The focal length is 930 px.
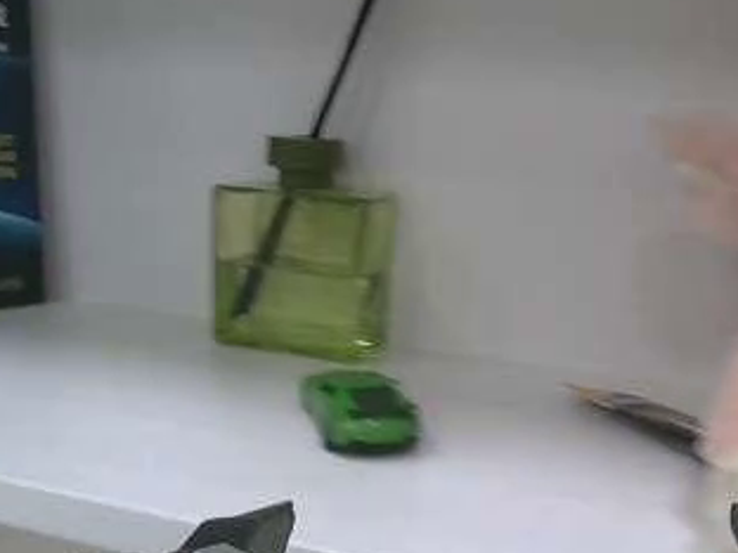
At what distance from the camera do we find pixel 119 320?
0.569m

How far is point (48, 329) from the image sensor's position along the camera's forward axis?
541 millimetres

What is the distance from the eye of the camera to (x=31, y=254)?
1.965ft

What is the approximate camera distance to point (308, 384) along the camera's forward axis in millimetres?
395

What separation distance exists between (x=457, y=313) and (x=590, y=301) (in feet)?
0.248

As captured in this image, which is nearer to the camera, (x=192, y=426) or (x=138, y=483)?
(x=138, y=483)

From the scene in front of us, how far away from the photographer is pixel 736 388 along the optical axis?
0.288m

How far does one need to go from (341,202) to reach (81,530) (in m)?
0.221

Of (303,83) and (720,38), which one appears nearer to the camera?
(720,38)

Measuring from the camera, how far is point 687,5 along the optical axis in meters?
0.438

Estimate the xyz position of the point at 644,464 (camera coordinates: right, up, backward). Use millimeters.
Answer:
(111, -76, -361)

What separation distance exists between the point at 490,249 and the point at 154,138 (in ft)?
0.712

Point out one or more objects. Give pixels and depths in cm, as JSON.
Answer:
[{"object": "tiny green toy car", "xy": [358, 410], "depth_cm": 36.5}, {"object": "green diffuser bottle", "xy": [303, 268], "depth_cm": 50.2}]

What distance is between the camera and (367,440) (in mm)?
361

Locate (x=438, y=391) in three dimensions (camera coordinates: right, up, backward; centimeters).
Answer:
(3.5, -5.6, -44.9)

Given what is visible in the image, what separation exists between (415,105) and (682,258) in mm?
164

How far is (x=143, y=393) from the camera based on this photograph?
43.5cm

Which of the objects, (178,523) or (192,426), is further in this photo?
(192,426)
